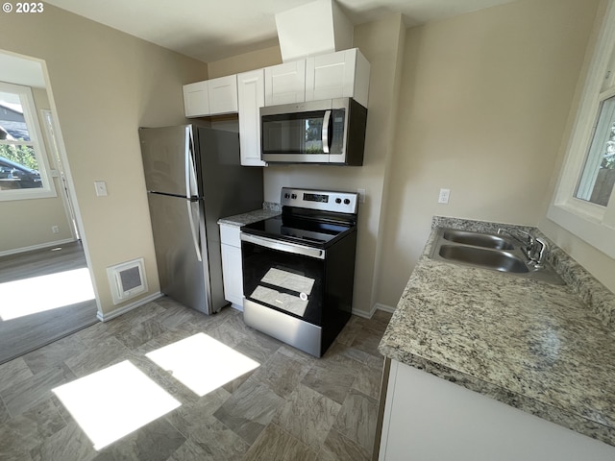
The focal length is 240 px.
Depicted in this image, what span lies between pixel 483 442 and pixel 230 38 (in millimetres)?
2917

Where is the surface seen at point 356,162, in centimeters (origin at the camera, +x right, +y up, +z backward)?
(38, 52, -189)

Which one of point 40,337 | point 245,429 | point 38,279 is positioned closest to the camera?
point 245,429

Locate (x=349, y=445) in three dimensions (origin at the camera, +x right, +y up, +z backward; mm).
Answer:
(217, -1115, -1267)

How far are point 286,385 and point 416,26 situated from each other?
2743 mm

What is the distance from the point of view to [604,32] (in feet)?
4.17

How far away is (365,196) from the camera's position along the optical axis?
2.08 m

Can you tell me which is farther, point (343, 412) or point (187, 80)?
point (187, 80)

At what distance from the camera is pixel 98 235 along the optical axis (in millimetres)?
2104

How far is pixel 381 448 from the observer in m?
0.80

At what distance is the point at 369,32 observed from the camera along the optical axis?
1817 mm

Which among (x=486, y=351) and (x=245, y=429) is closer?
(x=486, y=351)

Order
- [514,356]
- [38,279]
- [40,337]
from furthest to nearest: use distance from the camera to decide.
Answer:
1. [38,279]
2. [40,337]
3. [514,356]

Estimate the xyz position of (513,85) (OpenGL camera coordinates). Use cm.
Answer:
(138, 97, -164)

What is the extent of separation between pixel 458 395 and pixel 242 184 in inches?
85.7

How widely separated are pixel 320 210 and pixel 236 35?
5.40 feet

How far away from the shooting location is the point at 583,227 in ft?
3.54

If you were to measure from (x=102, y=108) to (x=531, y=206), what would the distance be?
3373 mm

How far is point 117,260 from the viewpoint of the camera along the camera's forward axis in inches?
88.7

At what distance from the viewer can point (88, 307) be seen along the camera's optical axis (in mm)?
2375

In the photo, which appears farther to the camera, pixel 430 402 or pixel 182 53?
pixel 182 53

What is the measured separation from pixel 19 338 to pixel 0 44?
2119 millimetres

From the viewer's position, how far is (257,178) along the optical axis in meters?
2.52
